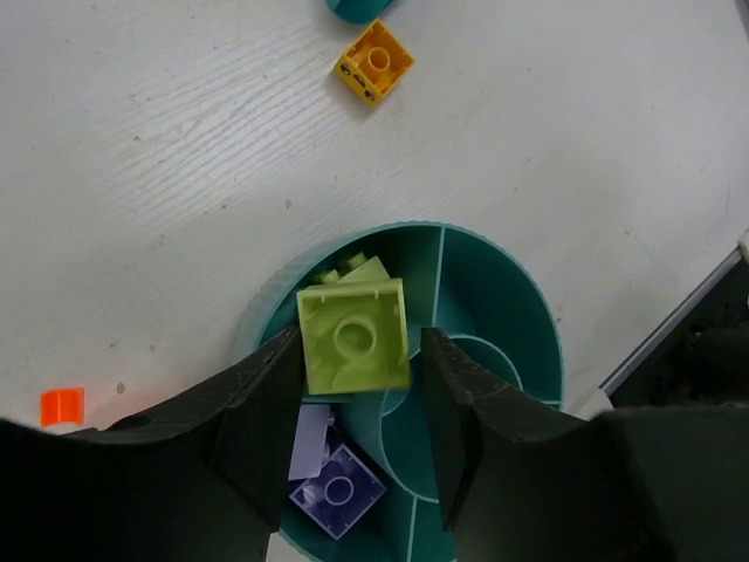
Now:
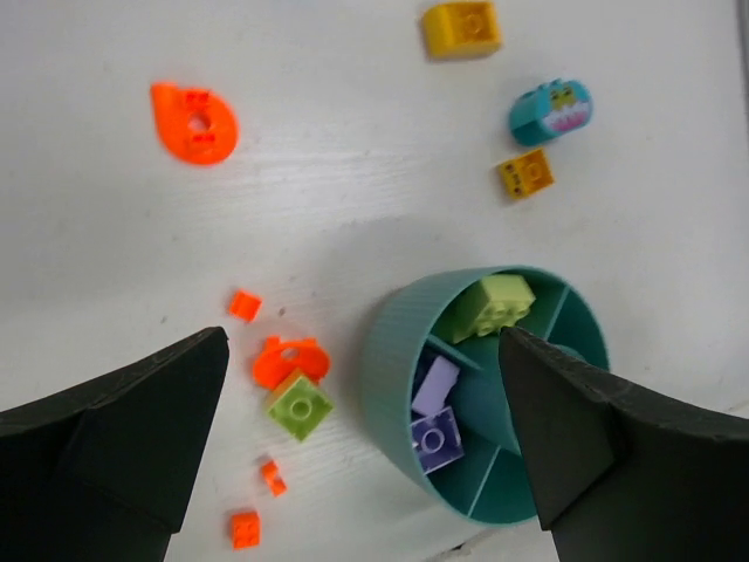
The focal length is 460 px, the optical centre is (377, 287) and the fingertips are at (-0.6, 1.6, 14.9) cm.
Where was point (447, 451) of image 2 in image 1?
[364, 493]
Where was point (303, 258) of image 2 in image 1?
[116, 312]
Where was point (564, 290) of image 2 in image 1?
[441, 232]
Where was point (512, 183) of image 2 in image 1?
[358, 86]
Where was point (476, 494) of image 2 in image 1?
[409, 540]
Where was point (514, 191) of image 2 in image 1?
[366, 96]
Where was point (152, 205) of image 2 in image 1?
out of view
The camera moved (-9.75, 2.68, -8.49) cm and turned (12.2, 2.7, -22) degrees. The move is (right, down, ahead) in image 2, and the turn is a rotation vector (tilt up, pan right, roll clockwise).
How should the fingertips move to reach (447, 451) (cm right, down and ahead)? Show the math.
Match in image 1: (364, 493)
Lens distortion: small
With the camera's turn undone = (364, 493) rotated by (-12.2, -2.7, 22) degrees = (233, 596)
Parallax in x = 233 − 447 = -214 px
Pixels from centre = 233 − 377 = -144 px
Depth = (focal length × move right − pixels from centre × move ahead) ÷ parallax = (460 × (-9.75) − (-144) × (-8.49)) ÷ (-214) = (-4485 − 1222.56) ÷ (-214) = -5707.56 ÷ (-214) = 26.7 cm
Right of the camera = (x − centre x) × depth ÷ focal length = (447 − 377) × 26.7 ÷ 460 = 4.1 cm
Down from the camera = (y − centre y) × depth ÷ focal length = (451 − 287) × 26.7 ÷ 460 = 9.5 cm
From the fingertips = (right, down, depth) − fingertips = (4.1, 9.5, 26.7) − (-0.6, 1.6, 14.9) = (4.7, 7.9, 11.8) cm
Would the fingertips close on that exact spot? no
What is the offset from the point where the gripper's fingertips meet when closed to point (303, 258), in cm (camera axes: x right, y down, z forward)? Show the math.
Match in image 1: (116, 312)
Lens distortion: small
With the camera's turn undone = (116, 312) rotated by (-12.2, -2.7, 22) degrees = (75, 303)
Parallax in x = 75 − 303 = -228 px
Pixels from centre = 75 − 377 = -302 px
Depth = (focal length × move right − pixels from centre × move ahead) ÷ parallax = (460 × (-9.75) − (-302) × (-8.49)) ÷ (-228) = (-4485 − 2563.98) ÷ (-228) = -7048.98 ÷ (-228) = 30.9 cm
Right of the camera = (x − centre x) × depth ÷ focal length = (303 − 377) × 30.9 ÷ 460 = -5.0 cm
Down from the camera = (y − centre y) × depth ÷ focal length = (258 − 287) × 30.9 ÷ 460 = -1.9 cm
From the fingertips = (right, down, depth) − fingertips = (-5.0, -1.9, 30.9) − (-0.6, 1.6, 14.9) = (-4.4, -3.5, 16.0) cm
Would the fingertips close on that exact spot? no
